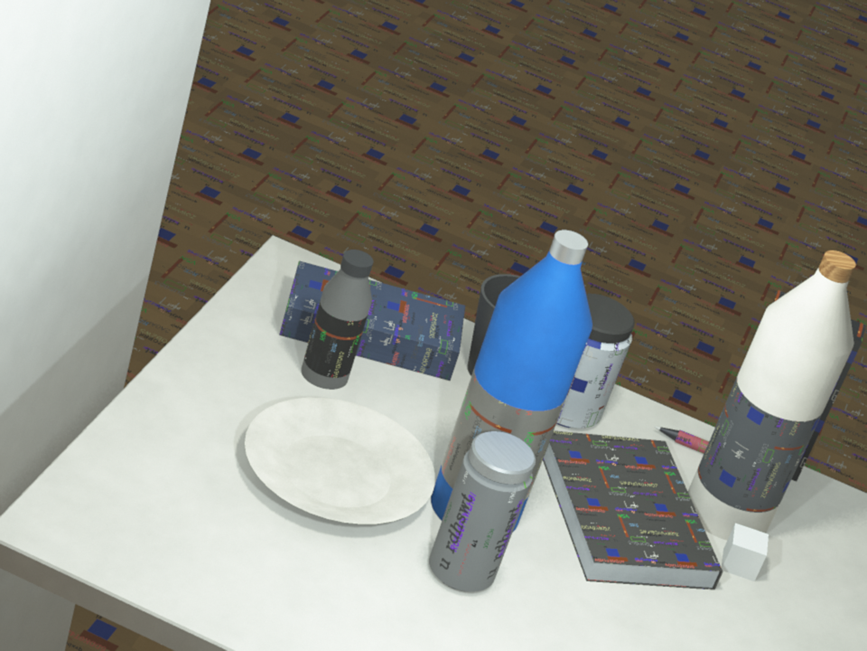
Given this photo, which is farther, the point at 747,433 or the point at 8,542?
the point at 747,433

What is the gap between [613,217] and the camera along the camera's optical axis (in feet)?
14.652

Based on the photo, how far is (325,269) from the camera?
2.122 meters

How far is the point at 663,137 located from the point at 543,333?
3.168 metres

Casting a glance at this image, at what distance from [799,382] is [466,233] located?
7.837 feet

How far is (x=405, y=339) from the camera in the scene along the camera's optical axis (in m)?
2.059

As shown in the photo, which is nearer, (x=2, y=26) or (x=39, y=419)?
(x=2, y=26)

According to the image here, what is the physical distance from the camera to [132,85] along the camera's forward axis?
201.0 cm

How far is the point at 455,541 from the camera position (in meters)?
1.784

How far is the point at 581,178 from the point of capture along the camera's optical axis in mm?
4575

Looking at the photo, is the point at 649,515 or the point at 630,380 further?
the point at 630,380

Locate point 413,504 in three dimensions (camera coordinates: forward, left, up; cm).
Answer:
(187.1, 1.9, -16.7)

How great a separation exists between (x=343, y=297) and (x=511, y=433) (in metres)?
0.247

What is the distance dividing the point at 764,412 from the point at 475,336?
329 mm

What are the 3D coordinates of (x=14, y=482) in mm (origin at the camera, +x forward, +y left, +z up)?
(2172, 452, -169)

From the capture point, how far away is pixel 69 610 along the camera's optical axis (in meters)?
2.587

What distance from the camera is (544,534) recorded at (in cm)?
191.5
